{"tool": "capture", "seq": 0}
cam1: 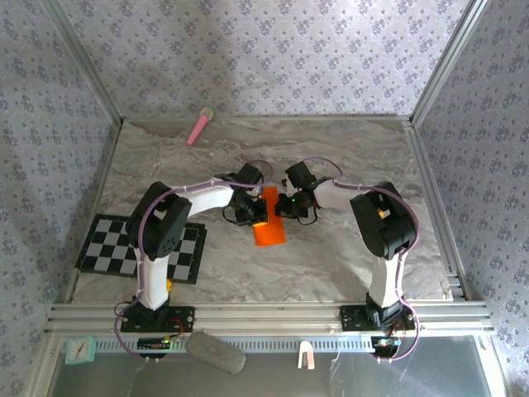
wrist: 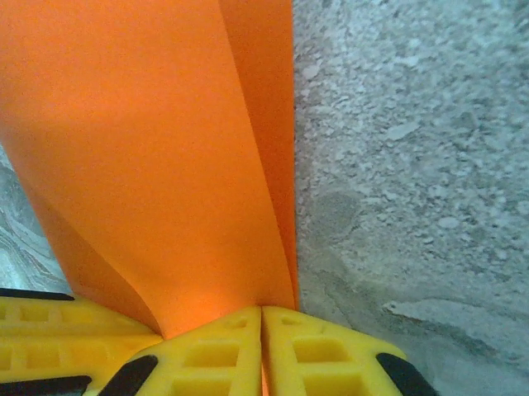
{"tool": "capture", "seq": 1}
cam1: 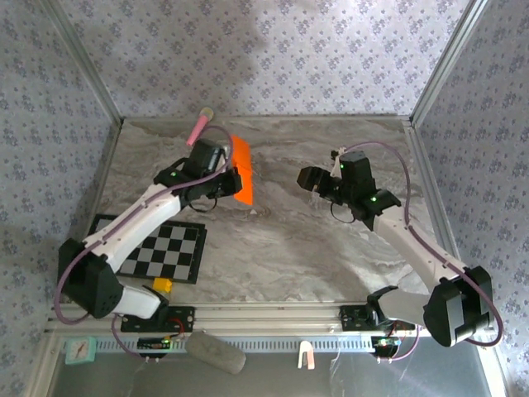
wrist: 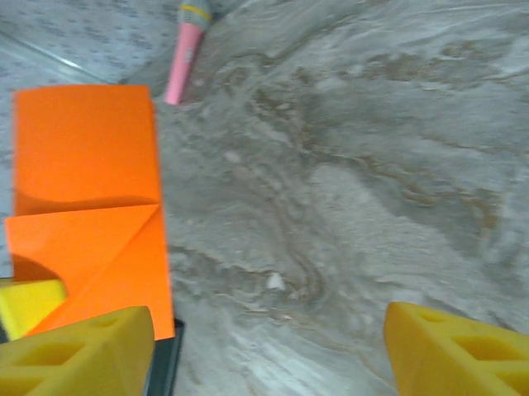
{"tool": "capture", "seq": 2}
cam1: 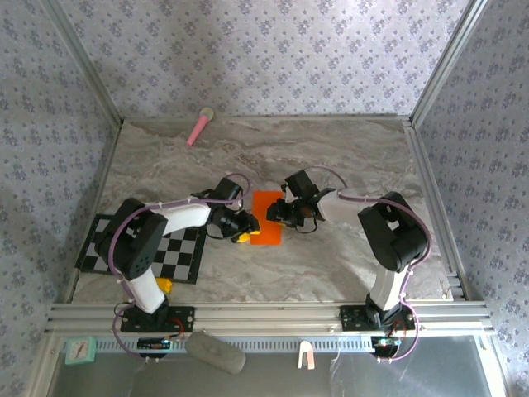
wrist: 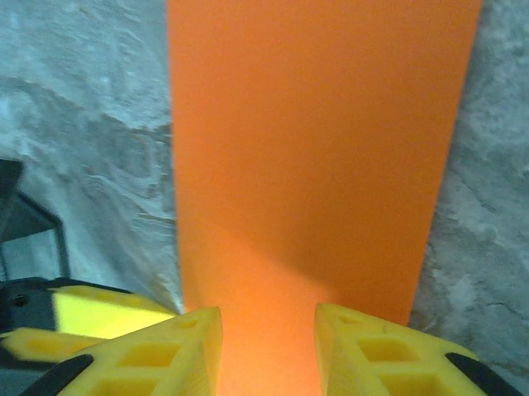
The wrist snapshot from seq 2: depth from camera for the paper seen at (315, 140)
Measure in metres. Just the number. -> 0.093
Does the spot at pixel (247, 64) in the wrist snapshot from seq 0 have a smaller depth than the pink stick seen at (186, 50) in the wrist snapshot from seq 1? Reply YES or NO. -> YES
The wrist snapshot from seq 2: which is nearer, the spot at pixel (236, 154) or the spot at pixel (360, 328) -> spot at pixel (360, 328)
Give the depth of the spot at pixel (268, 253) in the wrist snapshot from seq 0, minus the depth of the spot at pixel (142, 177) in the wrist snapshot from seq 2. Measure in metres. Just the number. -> -0.071
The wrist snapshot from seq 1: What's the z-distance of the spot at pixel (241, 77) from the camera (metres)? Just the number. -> 0.455
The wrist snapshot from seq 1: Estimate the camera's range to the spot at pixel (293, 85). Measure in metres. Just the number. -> 0.384
